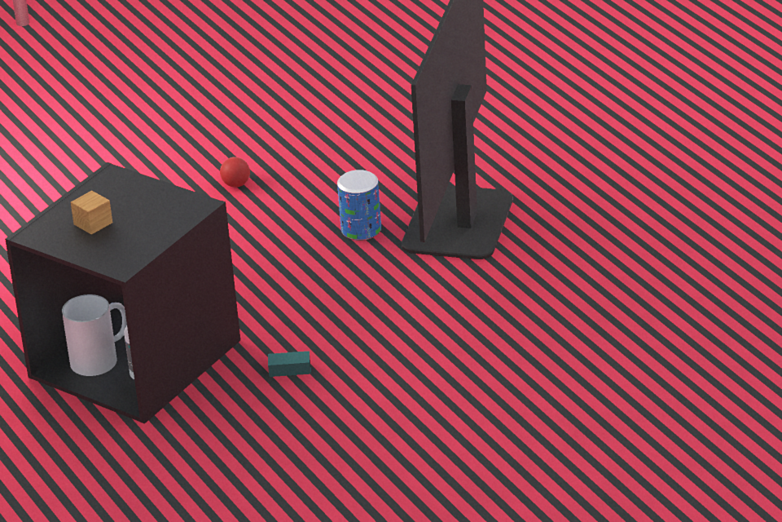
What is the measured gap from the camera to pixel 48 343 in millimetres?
4519

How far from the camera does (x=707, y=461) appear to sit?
4.23 m

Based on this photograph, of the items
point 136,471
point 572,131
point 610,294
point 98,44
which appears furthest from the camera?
point 98,44

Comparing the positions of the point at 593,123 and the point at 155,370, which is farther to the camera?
the point at 593,123

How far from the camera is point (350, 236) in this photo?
4796 millimetres

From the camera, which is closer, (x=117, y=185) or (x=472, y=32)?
(x=117, y=185)

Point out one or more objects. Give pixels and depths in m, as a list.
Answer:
- can (359,205): 4.751 m
- monitor (450,143): 4.686 m

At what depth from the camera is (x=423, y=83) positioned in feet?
14.53

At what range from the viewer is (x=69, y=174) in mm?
5038

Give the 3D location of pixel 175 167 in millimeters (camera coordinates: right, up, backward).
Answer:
(-411, 178, -5039)

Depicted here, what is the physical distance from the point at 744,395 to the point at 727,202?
22.67 inches

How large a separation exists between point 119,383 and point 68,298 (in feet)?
0.60

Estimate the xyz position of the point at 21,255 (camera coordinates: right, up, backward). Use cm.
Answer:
(-61.4, 0.9, -438.6)

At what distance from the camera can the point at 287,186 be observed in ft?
16.28

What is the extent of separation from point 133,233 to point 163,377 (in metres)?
0.25

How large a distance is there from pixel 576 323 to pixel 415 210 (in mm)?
457

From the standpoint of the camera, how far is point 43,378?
449.3 cm

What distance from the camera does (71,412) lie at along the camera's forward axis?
14.522 ft
